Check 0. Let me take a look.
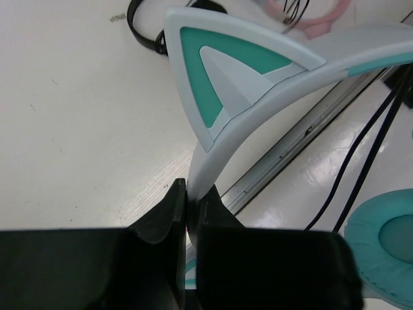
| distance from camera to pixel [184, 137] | 18.4 inches |
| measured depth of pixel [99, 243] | 1.3 inches |
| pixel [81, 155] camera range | 18.6 inches |
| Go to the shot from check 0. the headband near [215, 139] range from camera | 3.9 inches |
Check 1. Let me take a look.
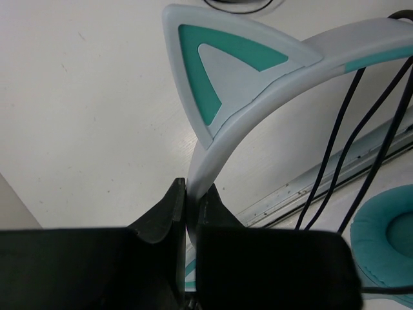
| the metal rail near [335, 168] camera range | 13.2 inches |
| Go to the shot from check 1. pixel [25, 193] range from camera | 21.2 inches |
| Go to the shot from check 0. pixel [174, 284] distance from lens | 2.8 inches |
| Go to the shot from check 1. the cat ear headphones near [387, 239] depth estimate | 6.3 inches |
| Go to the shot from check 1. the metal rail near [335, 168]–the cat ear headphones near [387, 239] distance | 7.3 inches |
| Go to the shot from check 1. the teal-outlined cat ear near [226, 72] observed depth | 3.4 inches |
